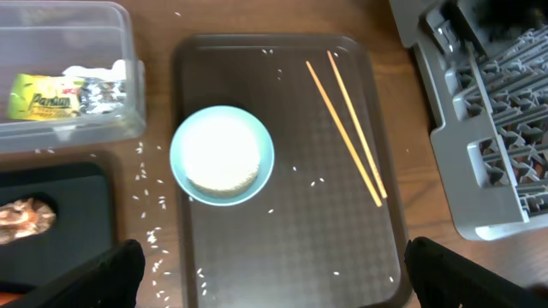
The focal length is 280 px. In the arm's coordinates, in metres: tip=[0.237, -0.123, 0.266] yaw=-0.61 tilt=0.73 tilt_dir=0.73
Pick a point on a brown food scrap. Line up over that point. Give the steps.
Brown food scrap: pixel (27, 216)
Going straight down, the gripper lands at: (230, 232)
Gap right in the image ≈ -0.219 m
Gap up in the image ≈ 0.014 m
Image right, in the arm's axes = (cos(yaw), sin(yaw)) = (cos(-0.61), sin(-0.61)) = (0.820, -0.573)
Image up, in the arm's axes = (-sin(yaw), cos(yaw)) = (0.573, 0.820)
Move = gap right · image right + gap up · image up = -0.219 · (0.820, -0.573) + 0.014 · (0.573, 0.820) = (-0.172, 0.137) m
Target = tip + move = (0.237, -0.123) + (-0.172, 0.137) = (0.065, 0.014) m
Length of the move = √((-0.172)² + 0.137²) = 0.220 m
Lined up already (within 0.02 m)? 0.220 ≥ 0.02, so no
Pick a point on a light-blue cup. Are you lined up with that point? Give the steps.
Light-blue cup: pixel (238, 114)
Going straight down, the gripper lands at: (230, 232)
Gap right in the image ≈ -0.001 m
Gap up in the image ≈ 0.142 m
Image right, in the arm's axes = (cos(yaw), sin(yaw)) = (cos(-0.61), sin(-0.61)) = (0.820, -0.573)
Image up, in the arm's axes = (-sin(yaw), cos(yaw)) = (0.573, 0.820)
Move = gap right · image right + gap up · image up = -0.001 · (0.820, -0.573) + 0.142 · (0.573, 0.820) = (0.081, 0.117) m
Target = tip + move = (0.237, -0.123) + (0.081, 0.117) = (0.318, -0.006) m
Length of the move = √(0.081² + 0.117²) = 0.142 m
Lined up (within 0.02 m)? 0.142 ≥ 0.02, so no
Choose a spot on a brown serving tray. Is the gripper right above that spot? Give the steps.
Brown serving tray: pixel (311, 255)
Going straight down, the gripper lands at: (230, 232)
Gap right in the image ≈ 0.106 m
Gap up in the image ≈ -0.027 m
Image right, in the arm's axes = (cos(yaw), sin(yaw)) = (cos(-0.61), sin(-0.61)) = (0.820, -0.573)
Image up, in the arm's axes = (-sin(yaw), cos(yaw)) = (0.573, 0.820)
Move = gap right · image right + gap up · image up = 0.106 · (0.820, -0.573) + (-0.027) · (0.573, 0.820) = (0.071, -0.083) m
Target = tip + move = (0.237, -0.123) + (0.071, -0.083) = (0.308, -0.206) m
Length of the move = √(0.071² + (-0.083)²) = 0.109 m
Lined up (within 0.02 m)? 0.109 ≥ 0.02, so no
